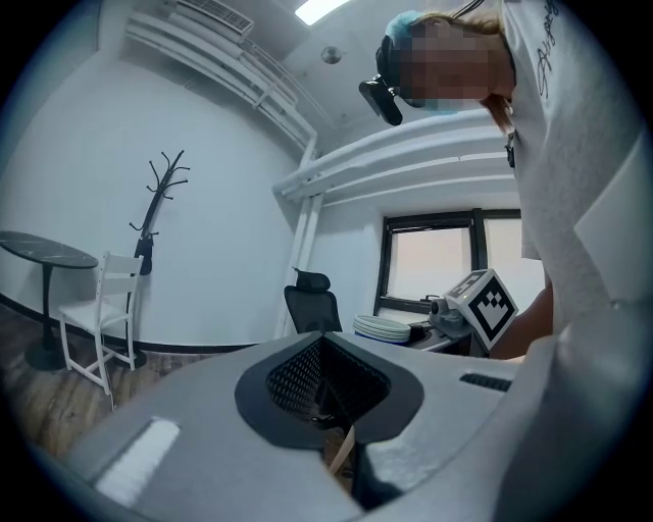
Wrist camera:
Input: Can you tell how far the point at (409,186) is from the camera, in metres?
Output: 1.30 m
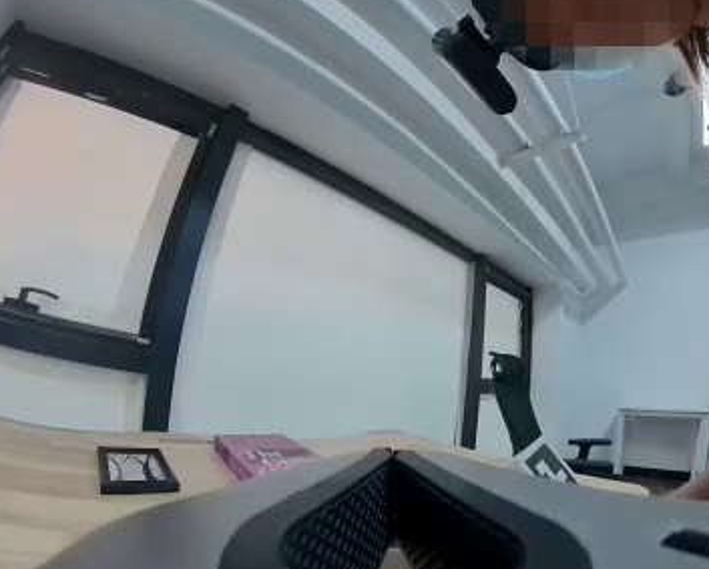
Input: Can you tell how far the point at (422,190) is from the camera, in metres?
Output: 1.42 m
